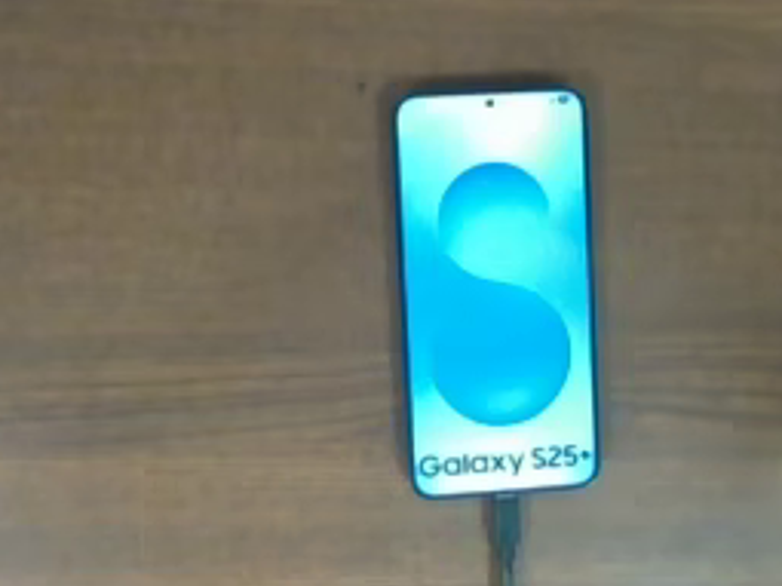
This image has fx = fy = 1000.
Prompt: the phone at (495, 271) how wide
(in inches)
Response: My estimate is 2.9 inches.

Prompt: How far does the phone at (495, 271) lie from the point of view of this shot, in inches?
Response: The camera is 15.3 inches from the phone at (495, 271).

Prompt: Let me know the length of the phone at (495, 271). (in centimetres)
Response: I'd put the phone at (495, 271) at 15.7 centimetres.

